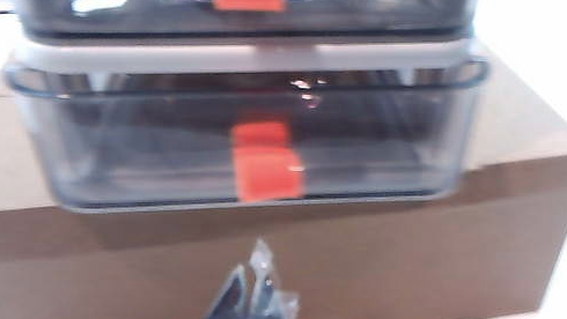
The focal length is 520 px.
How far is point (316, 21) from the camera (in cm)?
14.3
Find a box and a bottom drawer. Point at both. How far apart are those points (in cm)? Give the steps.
Box: pixel (44, 282), depth ~ 18.2 cm
Bottom drawer: pixel (126, 140), depth ~ 15.9 cm
Difference in the image plane ~ 6.2 cm
Depth difference = 18.2 - 15.9 = 2.3 cm
Straight-line distance = sqrt(difference in the image plane**2 + depth difference**2) = sqrt(6.2**2 + 2.3**2) = 6.6 cm
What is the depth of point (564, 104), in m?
0.398
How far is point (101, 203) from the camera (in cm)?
16.6
